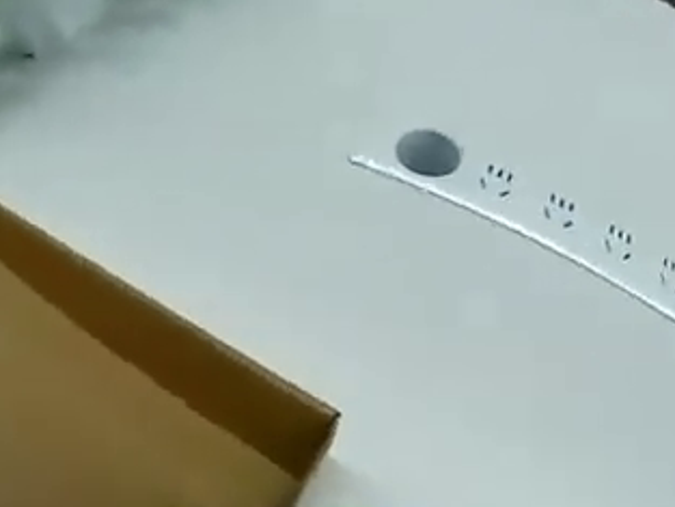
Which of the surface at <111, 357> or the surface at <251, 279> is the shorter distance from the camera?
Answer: the surface at <111, 357>
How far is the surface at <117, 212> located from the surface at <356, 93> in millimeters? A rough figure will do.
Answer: approx. 182 mm
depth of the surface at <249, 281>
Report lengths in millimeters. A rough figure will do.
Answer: approx. 227 mm
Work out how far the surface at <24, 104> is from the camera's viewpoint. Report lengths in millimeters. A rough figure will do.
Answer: approx. 359 mm
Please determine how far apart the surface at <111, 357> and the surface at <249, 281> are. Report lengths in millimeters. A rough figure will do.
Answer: approx. 78 mm
